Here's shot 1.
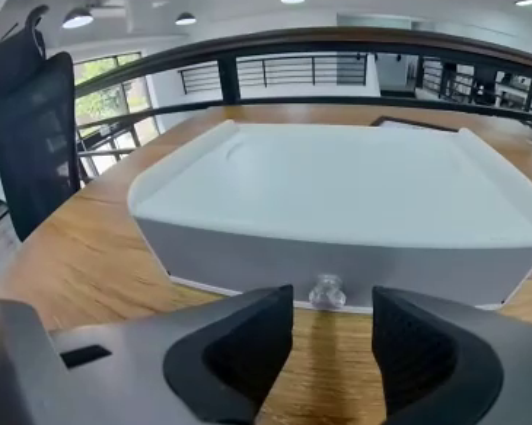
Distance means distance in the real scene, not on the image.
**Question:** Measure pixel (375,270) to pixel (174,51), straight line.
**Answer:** 973 millimeters

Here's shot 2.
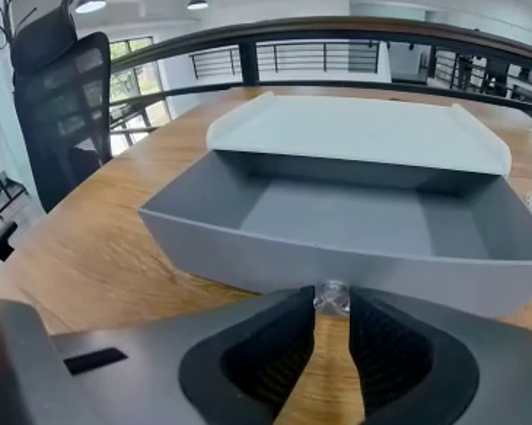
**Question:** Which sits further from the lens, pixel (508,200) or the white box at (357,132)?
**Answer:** the white box at (357,132)

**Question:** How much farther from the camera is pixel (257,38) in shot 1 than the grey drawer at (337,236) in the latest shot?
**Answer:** 447 millimeters

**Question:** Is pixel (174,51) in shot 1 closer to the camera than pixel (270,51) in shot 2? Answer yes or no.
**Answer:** yes

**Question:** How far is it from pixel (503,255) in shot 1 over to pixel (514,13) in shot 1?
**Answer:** 6813 millimeters

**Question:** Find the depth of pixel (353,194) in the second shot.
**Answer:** 191 millimeters

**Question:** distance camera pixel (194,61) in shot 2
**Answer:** 5883 millimeters

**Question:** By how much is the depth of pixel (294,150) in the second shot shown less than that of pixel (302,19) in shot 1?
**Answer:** 3867 millimeters

